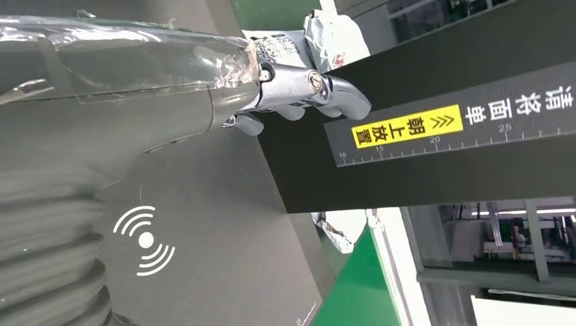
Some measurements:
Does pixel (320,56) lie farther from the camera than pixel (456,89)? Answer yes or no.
yes

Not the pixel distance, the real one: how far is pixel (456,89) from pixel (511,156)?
2.6 inches

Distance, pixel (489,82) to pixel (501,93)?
0.5 inches

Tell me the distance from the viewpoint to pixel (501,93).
8.3 inches

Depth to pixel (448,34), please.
8.5 inches

